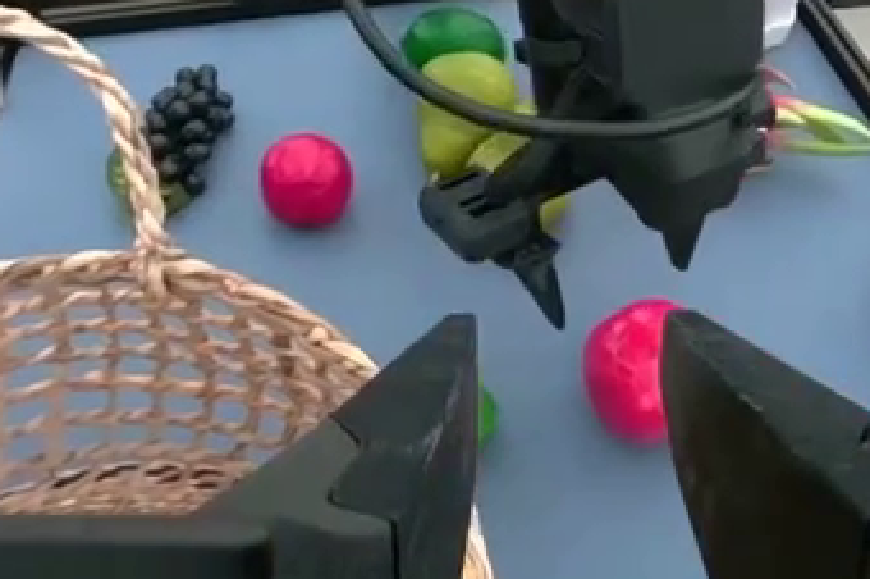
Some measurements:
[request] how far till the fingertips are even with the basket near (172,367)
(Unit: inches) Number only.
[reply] 10.6
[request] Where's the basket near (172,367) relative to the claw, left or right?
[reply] left
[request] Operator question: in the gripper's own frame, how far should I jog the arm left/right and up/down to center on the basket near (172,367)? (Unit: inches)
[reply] 6.8 to the left, then 6.7 down
